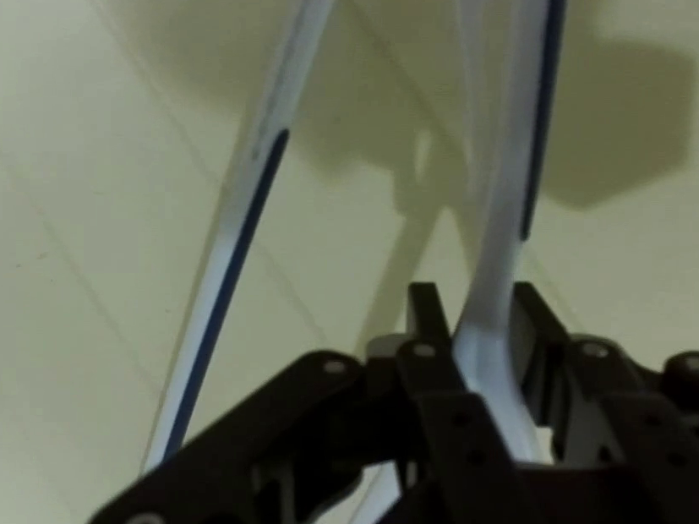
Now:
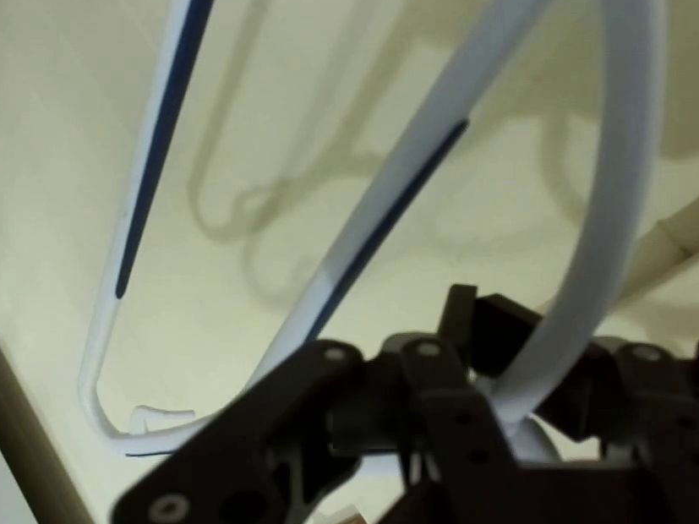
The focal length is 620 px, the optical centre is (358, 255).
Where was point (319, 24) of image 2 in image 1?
[32, 384]
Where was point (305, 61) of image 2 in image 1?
[12, 408]
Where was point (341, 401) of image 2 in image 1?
on the gripper
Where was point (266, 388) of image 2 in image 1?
on the gripper
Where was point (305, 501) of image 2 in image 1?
on the gripper
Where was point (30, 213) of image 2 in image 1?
out of view
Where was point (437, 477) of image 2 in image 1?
on the gripper
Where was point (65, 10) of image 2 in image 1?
out of view
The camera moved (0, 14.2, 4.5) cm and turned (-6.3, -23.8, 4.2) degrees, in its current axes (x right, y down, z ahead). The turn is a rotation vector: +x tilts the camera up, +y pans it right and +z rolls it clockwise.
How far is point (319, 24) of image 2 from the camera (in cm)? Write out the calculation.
Match in image 1: (32, 384)
Lens distortion: small
Corrected for the turn = (32, 384) rotated by (6.3, 23.8, -4.2) degrees = (324, 315)
Shift in y = 315 - 24 = 291 px
Pixels from centre = 315 - 255 = 60 px
Depth = (focal length * move down - pixels from centre * move ahead) / shift = (620 * 14.2 - 60 * 4.5) / 291 = (8804 - 270) / 291 = 8534 / 291 = 29.3 cm
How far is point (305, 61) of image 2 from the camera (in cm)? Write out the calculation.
Match in image 1: (12, 408)
Lens distortion: small
Corrected for the turn = (12, 408) rotated by (6.3, 23.8, -4.2) degrees = (311, 335)
Shift in y = 335 - 61 = 274 px
Pixels from centre = 335 - 255 = 80 px
Depth = (focal length * move down - pixels from centre * move ahead) / shift = (620 * 14.2 - 80 * 4.5) / 274 = (8804 - 360) / 274 = 8444 / 274 = 30.8 cm
